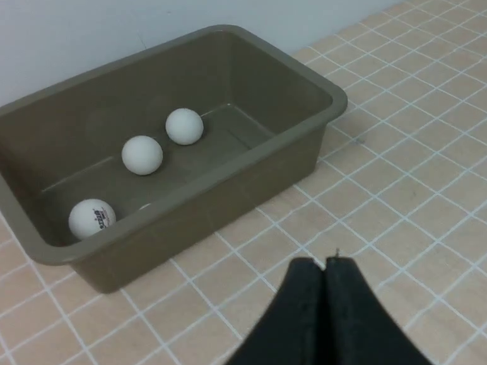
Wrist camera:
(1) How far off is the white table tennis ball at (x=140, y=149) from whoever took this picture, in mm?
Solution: roughly 591 mm
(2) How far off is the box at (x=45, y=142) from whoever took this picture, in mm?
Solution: roughly 577 mm
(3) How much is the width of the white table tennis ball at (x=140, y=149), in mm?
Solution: roughly 41 mm
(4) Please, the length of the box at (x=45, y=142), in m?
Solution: roughly 0.305 m
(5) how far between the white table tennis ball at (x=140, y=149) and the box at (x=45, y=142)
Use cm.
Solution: roughly 9.2 cm
